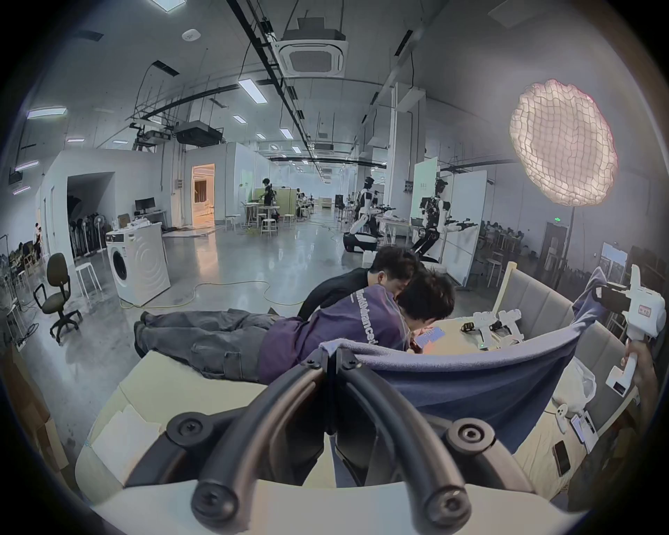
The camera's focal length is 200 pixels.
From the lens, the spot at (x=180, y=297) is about 1.825m away.
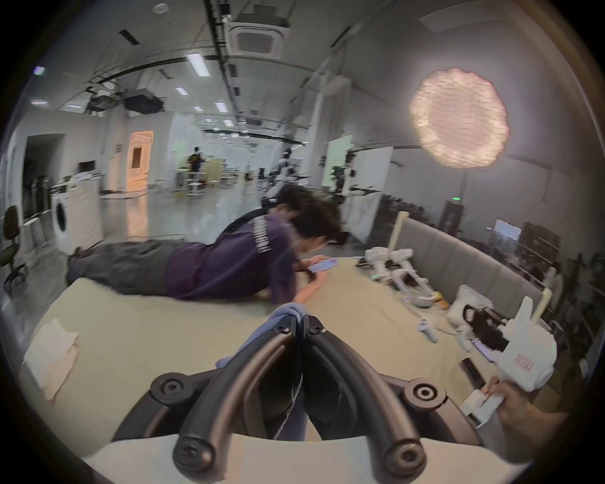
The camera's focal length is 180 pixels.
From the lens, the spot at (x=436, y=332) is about 0.579m away.
